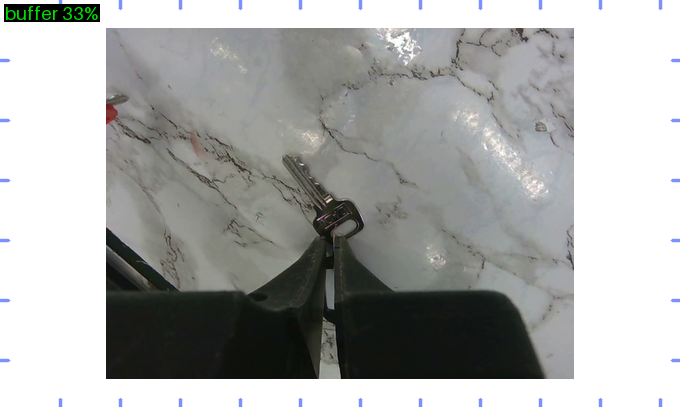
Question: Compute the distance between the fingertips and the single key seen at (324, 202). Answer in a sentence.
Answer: Right now, the single key seen at (324, 202) is 0.02 m from the gripper tips.

